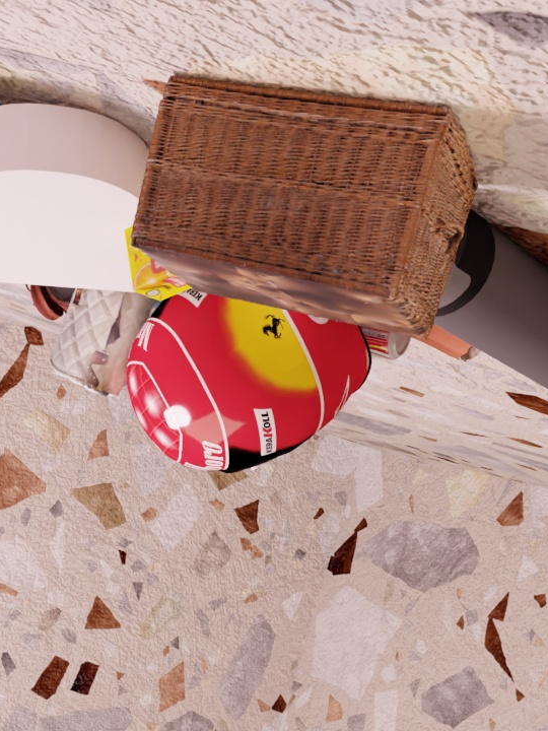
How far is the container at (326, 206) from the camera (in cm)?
59.3
